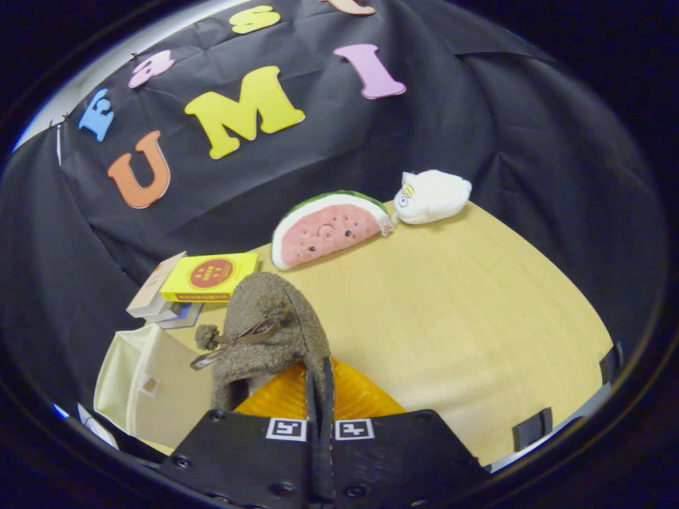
depth to the tabletop located at 478,325 = 291 mm.
the watermelon toy located at 329,230 z distance from camera = 522 mm.
camera range to the spot at pixel 470,349 = 264 mm.
3D dist the white plush toy located at 432,196 to the tabletop located at 478,325 = 341 mm.
depth to the white plush toy located at 432,196 = 486 mm.
the yellow box located at 209,276 compared to the spot at pixel 462,167, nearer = The yellow box located at 209,276.
the yellow box located at 209,276 / the spot at pixel 470,349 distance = 602 mm.
which farther the spot at pixel 446,344 or the spot at pixel 438,283 = The spot at pixel 438,283.
